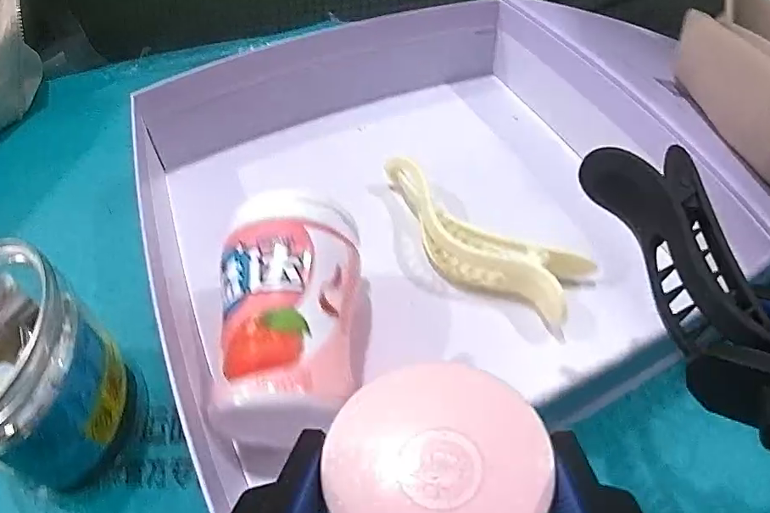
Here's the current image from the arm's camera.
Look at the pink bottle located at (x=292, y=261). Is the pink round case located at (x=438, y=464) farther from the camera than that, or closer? closer
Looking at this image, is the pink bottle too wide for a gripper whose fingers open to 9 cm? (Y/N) N
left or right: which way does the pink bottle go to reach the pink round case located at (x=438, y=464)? right
